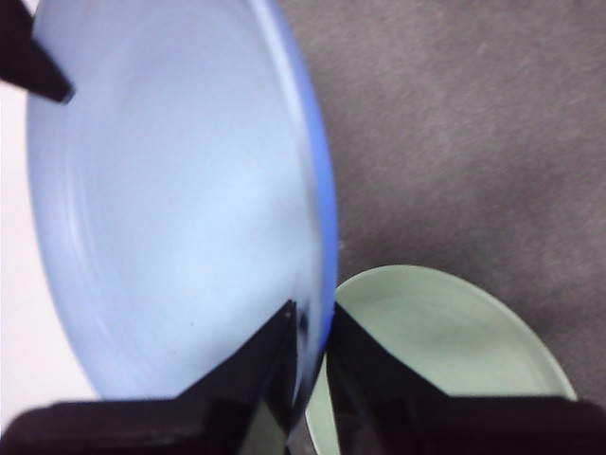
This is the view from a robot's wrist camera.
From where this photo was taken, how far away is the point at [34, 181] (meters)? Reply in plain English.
Seen from the camera, the point at [34, 181] lies at a depth of 0.207m.

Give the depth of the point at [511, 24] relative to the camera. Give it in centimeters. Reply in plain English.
The camera is separated from the point at [511, 24] by 24.4cm.

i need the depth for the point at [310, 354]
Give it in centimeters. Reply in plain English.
Measured from the camera, the point at [310, 354] is 10.4cm away.

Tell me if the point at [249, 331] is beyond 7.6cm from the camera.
yes

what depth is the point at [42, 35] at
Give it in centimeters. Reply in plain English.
Looking through the camera, the point at [42, 35] is about 16.9cm away.

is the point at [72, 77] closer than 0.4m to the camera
yes

